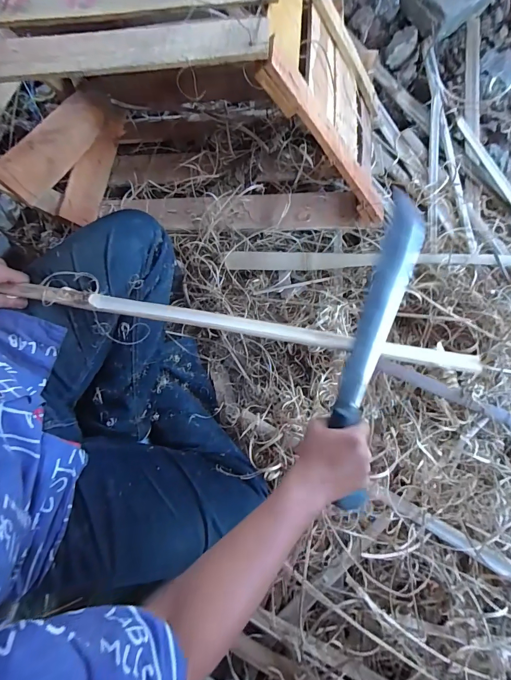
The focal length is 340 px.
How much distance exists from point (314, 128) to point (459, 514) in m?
0.637

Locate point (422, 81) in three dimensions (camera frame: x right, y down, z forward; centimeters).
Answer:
(39.1, -60.6, 78.0)

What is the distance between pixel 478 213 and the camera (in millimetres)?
694

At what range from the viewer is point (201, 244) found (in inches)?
26.69

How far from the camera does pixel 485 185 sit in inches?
28.64

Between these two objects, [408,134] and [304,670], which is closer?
[304,670]

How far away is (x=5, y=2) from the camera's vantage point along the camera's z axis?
481mm

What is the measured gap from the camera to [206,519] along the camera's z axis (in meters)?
0.514

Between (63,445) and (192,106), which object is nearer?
(63,445)

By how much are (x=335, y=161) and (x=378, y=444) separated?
1.538ft

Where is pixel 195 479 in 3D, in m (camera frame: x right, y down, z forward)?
(-0.090, 0.210, 0.528)

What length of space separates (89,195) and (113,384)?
1.335ft

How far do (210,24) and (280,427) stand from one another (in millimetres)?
582

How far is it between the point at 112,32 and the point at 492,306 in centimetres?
71.3

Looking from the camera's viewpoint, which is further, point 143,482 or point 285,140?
point 285,140

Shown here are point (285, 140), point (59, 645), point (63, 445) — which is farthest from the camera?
point (285, 140)

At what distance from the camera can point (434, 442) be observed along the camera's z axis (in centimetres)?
59.6

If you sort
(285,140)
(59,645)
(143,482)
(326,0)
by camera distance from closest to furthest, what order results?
(59,645) → (143,482) → (326,0) → (285,140)

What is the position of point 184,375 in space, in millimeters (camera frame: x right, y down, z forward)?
(-139, 69, 675)

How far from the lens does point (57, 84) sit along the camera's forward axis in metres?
0.701

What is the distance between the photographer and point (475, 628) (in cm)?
52.6

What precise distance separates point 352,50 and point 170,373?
702 mm

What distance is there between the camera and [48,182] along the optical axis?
2.196ft
